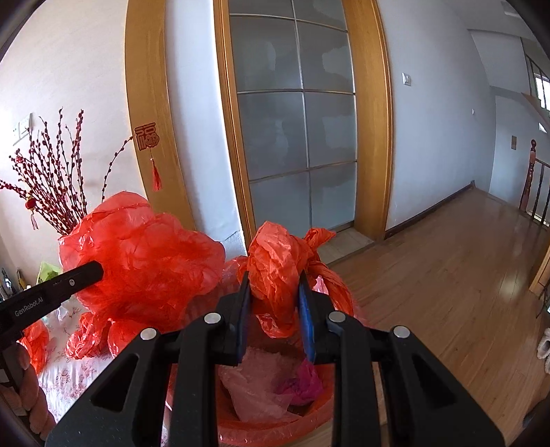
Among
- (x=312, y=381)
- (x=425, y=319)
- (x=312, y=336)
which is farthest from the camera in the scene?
(x=425, y=319)

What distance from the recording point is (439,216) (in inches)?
68.59

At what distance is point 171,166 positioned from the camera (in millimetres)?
714

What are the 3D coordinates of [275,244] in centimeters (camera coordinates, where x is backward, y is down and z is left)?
(-11.2, 1.1, 0.0)

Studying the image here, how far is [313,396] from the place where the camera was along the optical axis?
0.278 m

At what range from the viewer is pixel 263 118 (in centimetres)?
110.1

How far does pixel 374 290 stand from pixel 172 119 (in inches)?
51.93

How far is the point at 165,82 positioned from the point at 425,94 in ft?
5.794

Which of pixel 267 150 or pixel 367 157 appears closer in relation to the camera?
pixel 267 150

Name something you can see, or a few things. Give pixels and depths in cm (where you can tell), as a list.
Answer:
- bin (262,425)
- magenta scrap (303,383): 30.2 cm
- glass door (296,119)

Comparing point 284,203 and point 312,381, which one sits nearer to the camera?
point 312,381

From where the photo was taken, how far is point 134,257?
14.6 cm

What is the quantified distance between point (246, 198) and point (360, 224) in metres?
1.083

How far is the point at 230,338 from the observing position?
68 millimetres

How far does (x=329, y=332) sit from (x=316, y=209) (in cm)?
146.5

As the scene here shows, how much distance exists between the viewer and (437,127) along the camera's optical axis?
1.351m

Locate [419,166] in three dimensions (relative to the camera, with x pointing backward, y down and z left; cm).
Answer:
(-140.1, -45.8, -116.6)

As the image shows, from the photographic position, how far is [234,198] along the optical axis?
2.927ft
